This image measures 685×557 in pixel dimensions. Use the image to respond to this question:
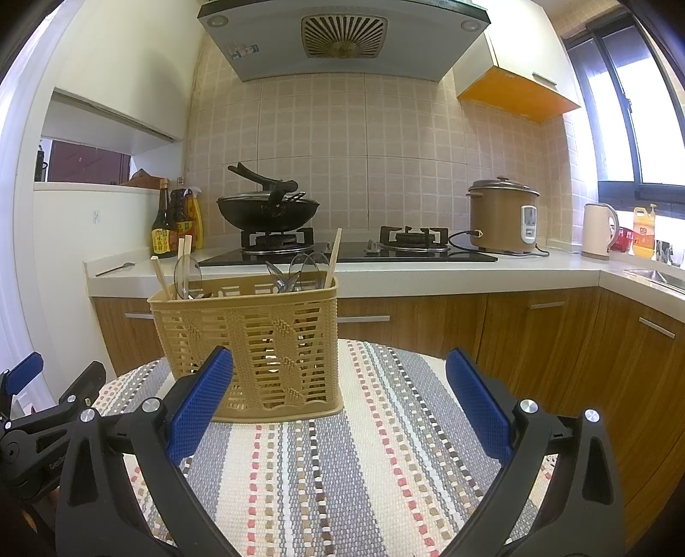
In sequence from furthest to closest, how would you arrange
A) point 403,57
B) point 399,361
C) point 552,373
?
point 403,57
point 552,373
point 399,361

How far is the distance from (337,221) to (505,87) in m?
0.949

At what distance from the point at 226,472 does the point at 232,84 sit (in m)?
1.322

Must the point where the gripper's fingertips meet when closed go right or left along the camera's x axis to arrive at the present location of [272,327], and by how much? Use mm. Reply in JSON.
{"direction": "left", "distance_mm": 61}

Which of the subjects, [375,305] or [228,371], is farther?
[375,305]

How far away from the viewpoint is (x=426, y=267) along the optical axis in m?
0.500

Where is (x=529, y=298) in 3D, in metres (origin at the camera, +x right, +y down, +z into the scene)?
(0.449, 0.047, 0.512)

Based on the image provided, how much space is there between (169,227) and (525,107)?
5.247 ft

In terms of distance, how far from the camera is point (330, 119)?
0.942 meters

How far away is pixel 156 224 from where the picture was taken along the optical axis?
72.3cm

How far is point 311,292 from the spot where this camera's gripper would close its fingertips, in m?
0.098

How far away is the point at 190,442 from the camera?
0.203 ft

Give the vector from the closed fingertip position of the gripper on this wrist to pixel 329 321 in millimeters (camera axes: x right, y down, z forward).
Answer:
(-12, 2, 103)

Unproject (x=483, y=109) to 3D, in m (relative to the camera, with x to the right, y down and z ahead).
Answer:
(0.676, -0.808, 0.930)

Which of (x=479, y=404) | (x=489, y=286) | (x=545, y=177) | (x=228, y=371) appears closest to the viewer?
(x=479, y=404)

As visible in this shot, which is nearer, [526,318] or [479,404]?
[479,404]

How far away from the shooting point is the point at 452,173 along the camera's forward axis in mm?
1004

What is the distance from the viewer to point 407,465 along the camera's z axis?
18.5 centimetres

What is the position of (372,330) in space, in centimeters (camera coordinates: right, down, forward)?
(6.2, 10.0, 50.9)

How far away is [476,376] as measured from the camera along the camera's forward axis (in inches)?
3.20

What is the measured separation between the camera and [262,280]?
282 mm

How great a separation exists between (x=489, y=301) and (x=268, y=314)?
487 millimetres

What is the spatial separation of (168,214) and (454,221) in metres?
1.124

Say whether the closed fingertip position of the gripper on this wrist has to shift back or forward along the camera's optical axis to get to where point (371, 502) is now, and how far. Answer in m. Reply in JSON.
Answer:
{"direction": "forward", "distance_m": 0.022}

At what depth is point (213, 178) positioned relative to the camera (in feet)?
3.198

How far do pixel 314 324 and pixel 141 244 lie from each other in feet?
2.747
